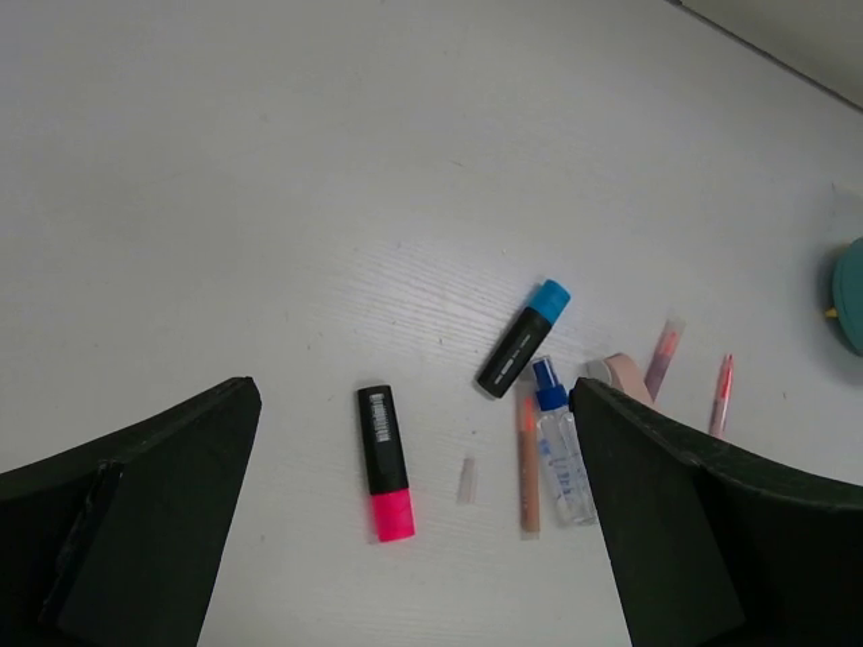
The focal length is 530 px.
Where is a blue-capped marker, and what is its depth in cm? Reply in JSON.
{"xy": [537, 317], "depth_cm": 41.4}
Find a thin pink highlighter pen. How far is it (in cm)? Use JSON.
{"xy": [726, 374], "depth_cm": 49.1}
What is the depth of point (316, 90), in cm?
39.8
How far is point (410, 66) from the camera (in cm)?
42.9
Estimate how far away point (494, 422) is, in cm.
40.5
